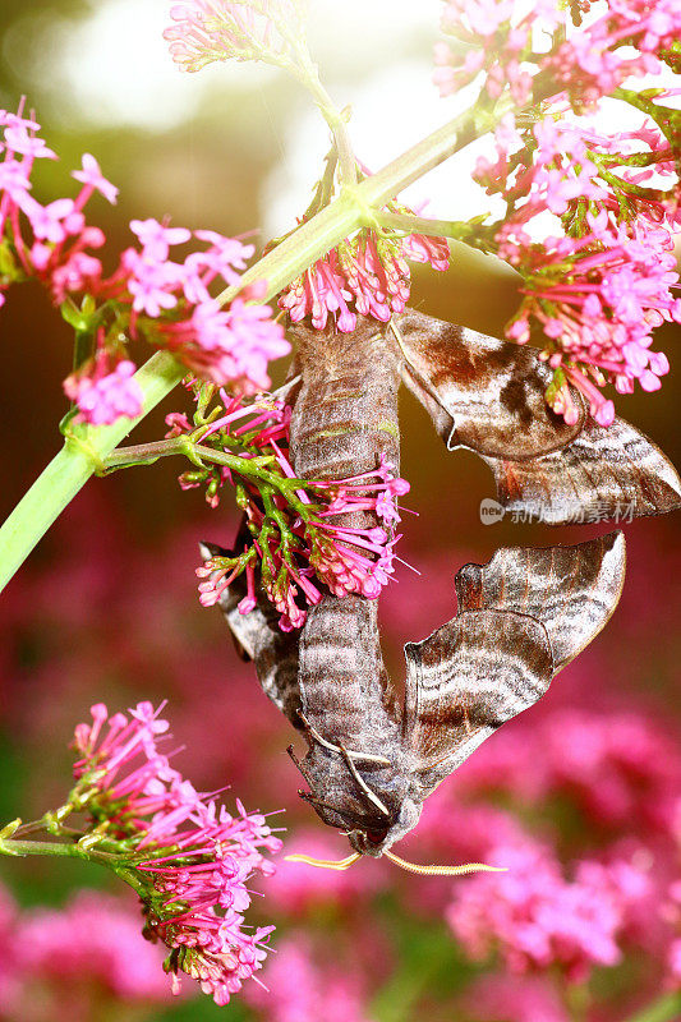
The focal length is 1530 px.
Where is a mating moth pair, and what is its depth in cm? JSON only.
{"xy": [491, 598], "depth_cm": 21.9}
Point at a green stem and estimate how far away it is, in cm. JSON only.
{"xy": [355, 207], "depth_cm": 18.7}
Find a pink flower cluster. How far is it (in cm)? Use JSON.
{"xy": [589, 261], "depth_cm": 18.3}
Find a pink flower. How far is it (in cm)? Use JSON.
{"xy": [176, 848], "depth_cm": 20.0}
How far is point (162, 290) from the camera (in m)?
0.17
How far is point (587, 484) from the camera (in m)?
0.21
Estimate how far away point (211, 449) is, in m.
0.20
